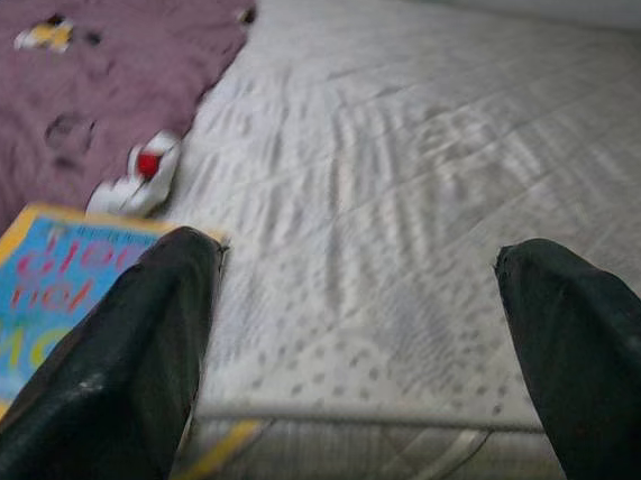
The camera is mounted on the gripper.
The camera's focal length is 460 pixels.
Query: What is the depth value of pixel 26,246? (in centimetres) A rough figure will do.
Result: 34 cm
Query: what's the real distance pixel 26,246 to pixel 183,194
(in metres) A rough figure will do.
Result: 0.15 m
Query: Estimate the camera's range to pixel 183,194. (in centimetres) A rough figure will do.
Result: 45 cm
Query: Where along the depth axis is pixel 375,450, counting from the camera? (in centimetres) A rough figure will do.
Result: 29 cm
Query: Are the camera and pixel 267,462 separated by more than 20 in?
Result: no
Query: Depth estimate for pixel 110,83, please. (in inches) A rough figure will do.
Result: 23 in
